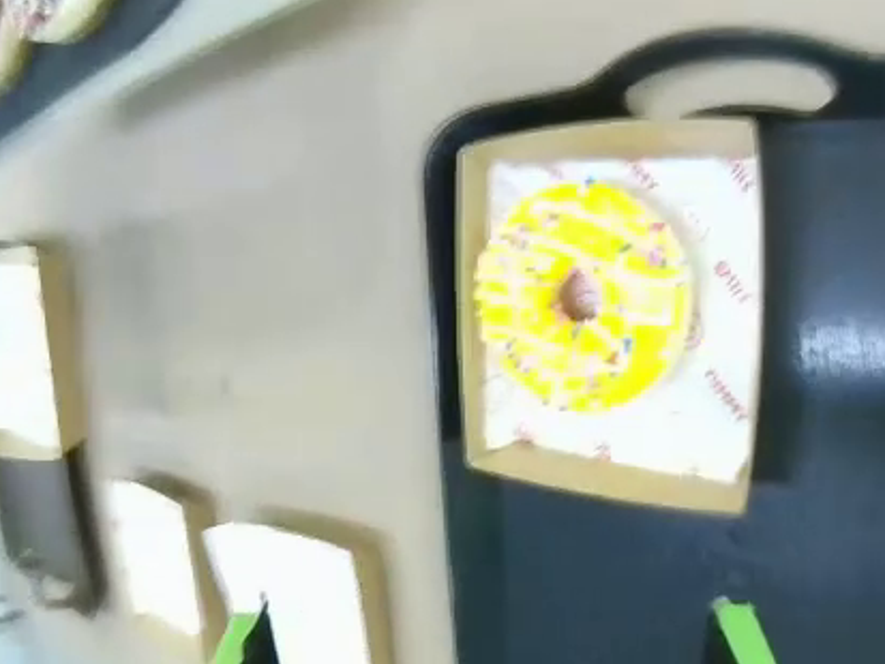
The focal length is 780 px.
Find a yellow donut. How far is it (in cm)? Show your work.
Location: (581, 277)
Opposite edges: (508, 219), (663, 373)
Size in the image = √((663 - 508)² + (373 - 219)²) = 218 px
Real size ≈ 8.9 cm
Distance = focal length · real size / size in the image = 780 · 8.9 / 218 = 31.8 cm
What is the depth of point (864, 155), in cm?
25.7
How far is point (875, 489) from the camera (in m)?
0.278
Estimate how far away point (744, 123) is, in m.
0.252
